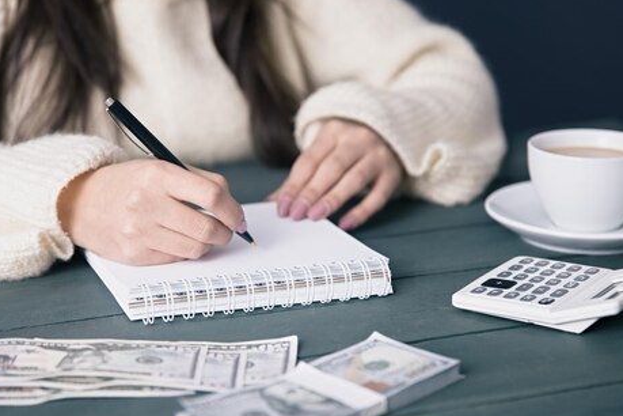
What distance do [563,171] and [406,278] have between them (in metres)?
0.20

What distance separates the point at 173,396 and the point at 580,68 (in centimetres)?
193

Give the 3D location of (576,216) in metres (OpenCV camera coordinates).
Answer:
(0.27, 0.01, 1.01)

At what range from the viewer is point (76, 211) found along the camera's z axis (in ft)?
3.27

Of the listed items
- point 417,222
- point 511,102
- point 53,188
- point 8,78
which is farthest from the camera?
point 511,102

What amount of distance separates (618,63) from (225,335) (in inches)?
73.5

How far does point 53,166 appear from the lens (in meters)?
1.00

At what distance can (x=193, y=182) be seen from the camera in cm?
93

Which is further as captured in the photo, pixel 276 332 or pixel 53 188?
pixel 53 188

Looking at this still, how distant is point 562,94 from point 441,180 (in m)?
1.30

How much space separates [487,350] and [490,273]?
0.15 m

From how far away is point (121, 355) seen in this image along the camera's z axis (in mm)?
759

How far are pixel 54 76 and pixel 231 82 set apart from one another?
0.92ft

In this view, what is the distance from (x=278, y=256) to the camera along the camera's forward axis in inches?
37.8

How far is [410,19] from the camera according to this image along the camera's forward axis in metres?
1.54

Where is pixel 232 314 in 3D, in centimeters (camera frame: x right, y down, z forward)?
(-7, 10, 87)

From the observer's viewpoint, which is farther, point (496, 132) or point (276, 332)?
point (496, 132)

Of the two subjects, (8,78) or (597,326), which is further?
(8,78)

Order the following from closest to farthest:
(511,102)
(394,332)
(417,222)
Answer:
(394,332)
(417,222)
(511,102)

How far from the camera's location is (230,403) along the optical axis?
2.20 feet

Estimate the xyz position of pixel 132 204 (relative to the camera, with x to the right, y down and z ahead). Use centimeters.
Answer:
(-18, 0, 95)

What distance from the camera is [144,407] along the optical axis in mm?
689

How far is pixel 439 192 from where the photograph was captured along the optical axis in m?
1.23
